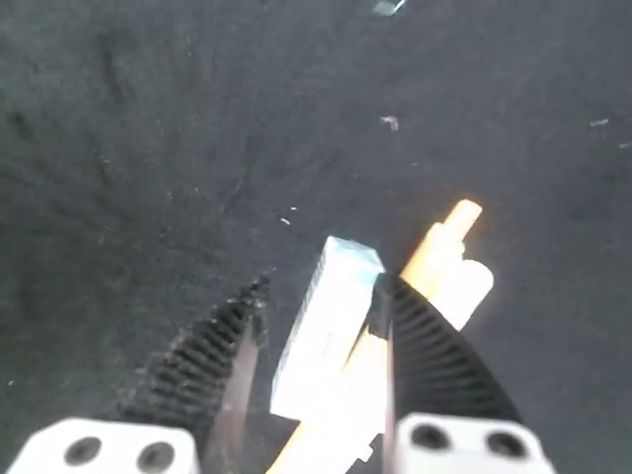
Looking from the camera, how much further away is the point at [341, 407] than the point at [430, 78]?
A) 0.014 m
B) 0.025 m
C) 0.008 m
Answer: B
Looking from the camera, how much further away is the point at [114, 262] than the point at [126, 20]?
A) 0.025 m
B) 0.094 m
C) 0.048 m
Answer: A
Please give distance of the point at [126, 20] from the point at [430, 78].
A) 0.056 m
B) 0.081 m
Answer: B
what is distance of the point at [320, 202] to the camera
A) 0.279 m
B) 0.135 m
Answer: B
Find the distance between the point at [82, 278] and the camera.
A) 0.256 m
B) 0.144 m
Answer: B
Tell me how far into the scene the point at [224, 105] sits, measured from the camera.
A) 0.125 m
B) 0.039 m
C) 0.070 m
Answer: A
